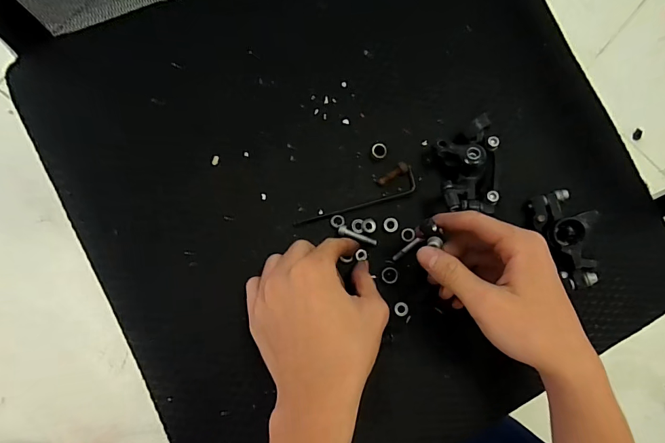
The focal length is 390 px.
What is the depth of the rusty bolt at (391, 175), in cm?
33.8
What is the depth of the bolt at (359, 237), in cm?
32.9
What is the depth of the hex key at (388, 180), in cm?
33.6
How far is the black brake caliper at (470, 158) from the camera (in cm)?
33.0
